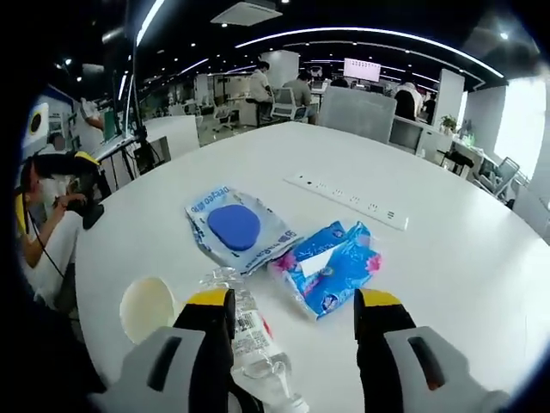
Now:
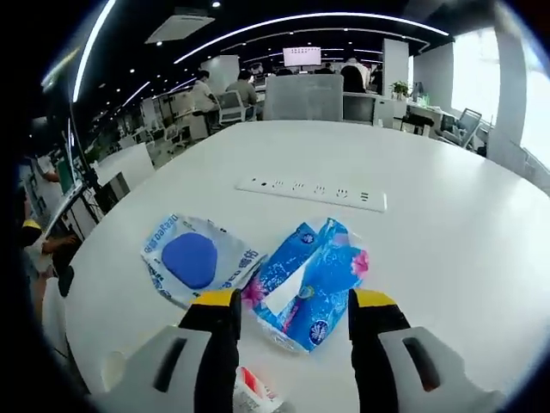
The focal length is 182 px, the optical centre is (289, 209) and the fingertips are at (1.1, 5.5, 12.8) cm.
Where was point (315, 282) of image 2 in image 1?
[337, 266]
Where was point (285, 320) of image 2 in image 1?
[306, 288]
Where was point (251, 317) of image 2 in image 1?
[283, 277]
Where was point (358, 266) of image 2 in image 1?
[372, 264]
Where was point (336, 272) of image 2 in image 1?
[354, 264]
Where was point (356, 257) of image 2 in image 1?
[371, 258]
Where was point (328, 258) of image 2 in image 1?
[350, 252]
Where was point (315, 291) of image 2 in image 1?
[335, 272]
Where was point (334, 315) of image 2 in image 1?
[344, 295]
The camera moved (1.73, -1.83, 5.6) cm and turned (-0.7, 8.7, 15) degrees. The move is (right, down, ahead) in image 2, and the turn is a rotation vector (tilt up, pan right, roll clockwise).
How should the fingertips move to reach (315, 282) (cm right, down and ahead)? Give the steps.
In image 1: (337, 266)
Lens distortion: too large to triangulate
Estimated depth: about 16.6 cm
Right of the camera: about 2.5 cm
Down from the camera: about 7.1 cm
From the fingertips = (right, down, depth) - fingertips = (2.5, 7.1, 16.6) - (1.1, 5.5, 12.8) = (1.4, 1.6, 3.8) cm
Between the fingers? no
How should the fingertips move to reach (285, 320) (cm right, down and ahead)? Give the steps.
In image 1: (306, 288)
Lens distortion: too large to triangulate
Estimated depth: about 13.9 cm
Right of the camera: about -0.4 cm
Down from the camera: about 9.8 cm
From the fingertips = (right, down, depth) - fingertips = (-0.4, 9.8, 13.9) - (1.1, 5.5, 12.8) = (-1.5, 4.3, 1.1) cm
Between the fingers? no
